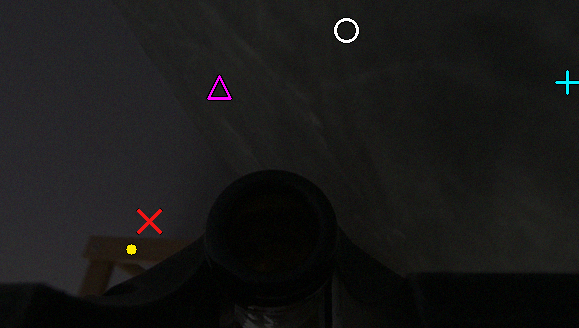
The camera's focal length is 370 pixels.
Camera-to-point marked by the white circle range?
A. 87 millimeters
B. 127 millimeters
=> B. 127 millimeters
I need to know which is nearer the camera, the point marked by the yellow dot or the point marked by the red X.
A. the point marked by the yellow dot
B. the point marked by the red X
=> A. the point marked by the yellow dot
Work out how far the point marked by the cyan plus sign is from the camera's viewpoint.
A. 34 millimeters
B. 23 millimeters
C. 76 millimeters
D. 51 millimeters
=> C. 76 millimeters
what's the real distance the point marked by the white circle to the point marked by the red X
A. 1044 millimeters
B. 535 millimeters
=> B. 535 millimeters
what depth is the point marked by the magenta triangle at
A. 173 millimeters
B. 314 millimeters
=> B. 314 millimeters
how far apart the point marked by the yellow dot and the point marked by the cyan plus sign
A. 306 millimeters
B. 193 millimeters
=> A. 306 millimeters
